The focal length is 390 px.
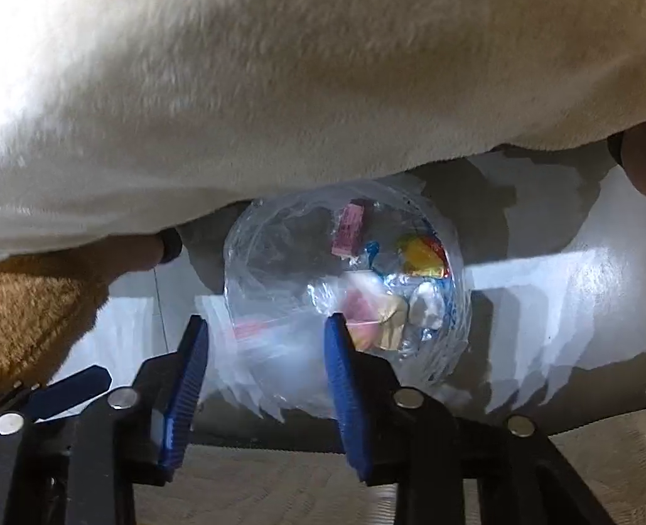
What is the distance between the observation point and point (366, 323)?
1.516 ft

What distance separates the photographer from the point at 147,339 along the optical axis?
677 millimetres

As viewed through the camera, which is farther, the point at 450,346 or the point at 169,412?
the point at 450,346

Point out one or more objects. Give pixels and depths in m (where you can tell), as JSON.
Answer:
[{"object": "pink packet", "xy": [359, 306], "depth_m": 0.470}, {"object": "clear plastic trash bag", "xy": [431, 350]}, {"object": "red label", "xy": [249, 331], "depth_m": 0.410}]

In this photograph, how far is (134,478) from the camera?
65 mm

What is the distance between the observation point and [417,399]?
0.083m

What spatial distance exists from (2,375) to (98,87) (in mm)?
328

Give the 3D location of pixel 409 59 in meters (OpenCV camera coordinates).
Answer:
(0.018, -0.038, 0.065)

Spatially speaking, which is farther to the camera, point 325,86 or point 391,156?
point 391,156

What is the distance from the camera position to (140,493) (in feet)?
1.132

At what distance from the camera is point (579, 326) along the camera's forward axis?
1.302 feet

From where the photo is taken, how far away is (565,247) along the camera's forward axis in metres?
0.396

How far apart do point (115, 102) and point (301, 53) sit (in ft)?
0.131

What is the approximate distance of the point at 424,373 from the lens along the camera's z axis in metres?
0.381

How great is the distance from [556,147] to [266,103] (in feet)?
0.440

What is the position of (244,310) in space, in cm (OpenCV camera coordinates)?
(-8.4, 5.3, 41.1)

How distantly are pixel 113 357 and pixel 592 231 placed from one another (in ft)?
2.887
